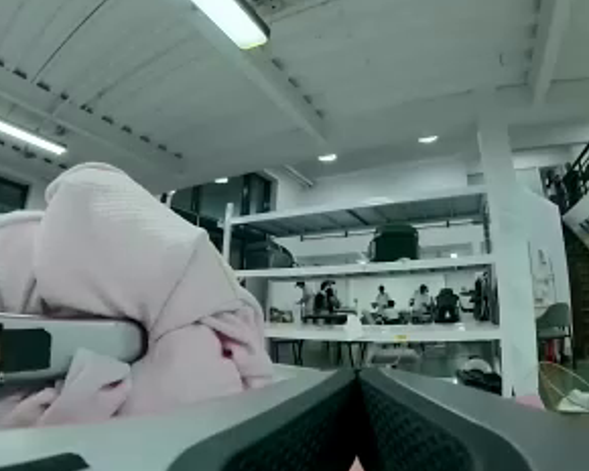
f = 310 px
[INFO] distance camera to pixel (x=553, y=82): 1.7 m
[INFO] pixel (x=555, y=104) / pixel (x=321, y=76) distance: 1.9 m
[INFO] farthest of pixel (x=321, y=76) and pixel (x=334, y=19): pixel (x=321, y=76)
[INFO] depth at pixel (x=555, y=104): 1.7 m
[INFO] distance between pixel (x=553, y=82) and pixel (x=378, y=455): 2.9 m
